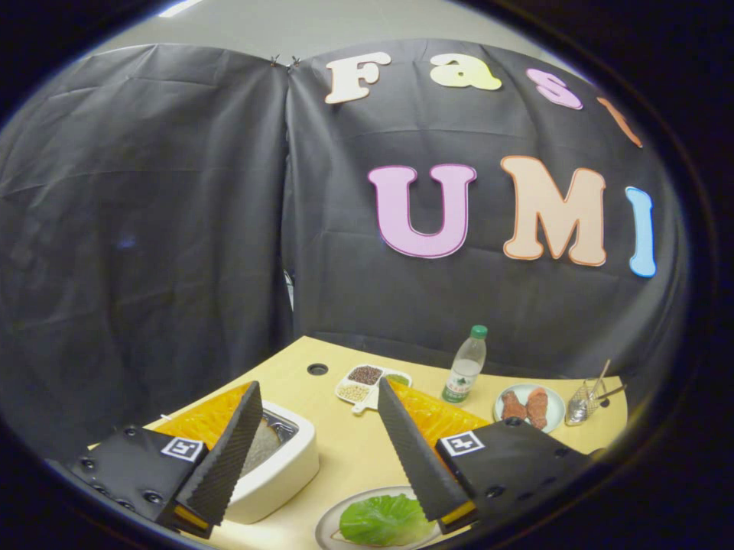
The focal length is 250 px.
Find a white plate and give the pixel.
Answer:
(326, 527)

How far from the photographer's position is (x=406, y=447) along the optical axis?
8.4 centimetres

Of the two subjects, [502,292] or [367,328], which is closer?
[502,292]

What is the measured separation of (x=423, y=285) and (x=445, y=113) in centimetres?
58.9

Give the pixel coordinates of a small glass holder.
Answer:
(582, 402)

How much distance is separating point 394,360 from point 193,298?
1.965 ft

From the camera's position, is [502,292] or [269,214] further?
[269,214]

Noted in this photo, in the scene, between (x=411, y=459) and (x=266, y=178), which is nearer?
(x=411, y=459)

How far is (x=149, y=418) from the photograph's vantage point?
422mm

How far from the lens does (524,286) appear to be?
1.921 ft

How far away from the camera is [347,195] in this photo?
721 mm

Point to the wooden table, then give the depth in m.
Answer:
[357, 451], 0.325 m

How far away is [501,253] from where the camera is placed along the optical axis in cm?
59.6

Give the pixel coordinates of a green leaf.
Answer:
[384,519]

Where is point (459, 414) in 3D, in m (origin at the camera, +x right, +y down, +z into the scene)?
(0.047, 0.073, 0.095)

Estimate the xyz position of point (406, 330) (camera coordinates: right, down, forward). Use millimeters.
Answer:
(125, 193, 751)

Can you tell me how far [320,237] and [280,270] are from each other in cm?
18.0

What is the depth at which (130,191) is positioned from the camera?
37.7 cm

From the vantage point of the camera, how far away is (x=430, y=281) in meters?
0.693

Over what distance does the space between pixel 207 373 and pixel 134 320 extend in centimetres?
30.8

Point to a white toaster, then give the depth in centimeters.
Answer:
(288,470), 16.7 centimeters

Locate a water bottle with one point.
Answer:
(465, 367)

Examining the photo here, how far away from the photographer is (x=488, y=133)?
51.8cm
